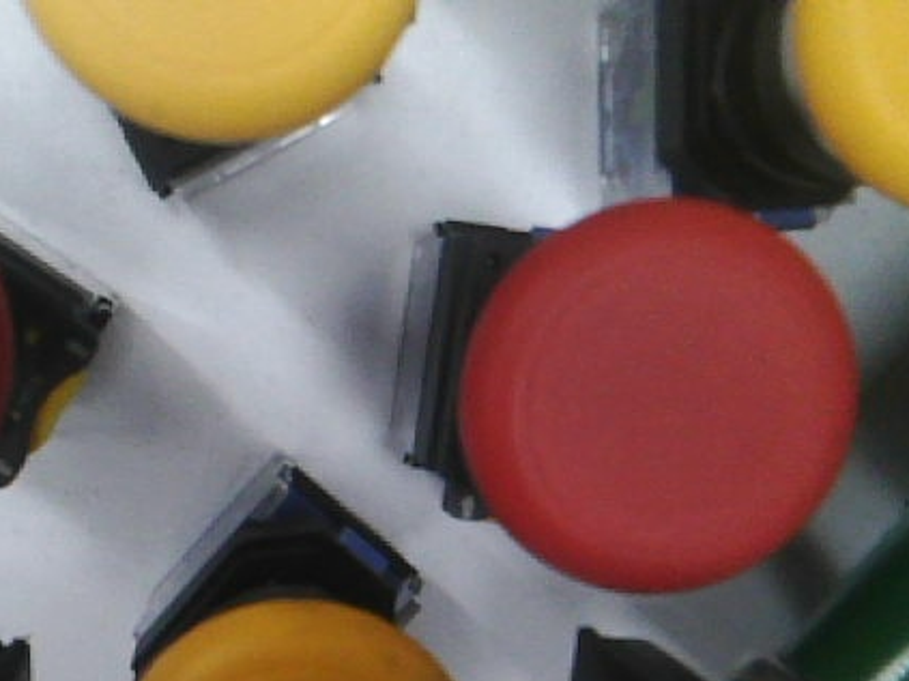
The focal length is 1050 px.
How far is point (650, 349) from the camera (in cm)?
10.0
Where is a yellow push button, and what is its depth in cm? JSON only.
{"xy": [895, 74], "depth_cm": 9.9}
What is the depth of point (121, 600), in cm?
18.0
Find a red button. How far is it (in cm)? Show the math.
Pixel: (660, 402)
Edges: (463, 395), (856, 395)
Span in the image = 856 - 463 = 393 px
Actual span ~ 3.8 cm
Depth = focal length * actual span / span in the image = 1050 * 3.8 / 393 = 10.2 cm
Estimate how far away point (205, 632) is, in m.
0.107
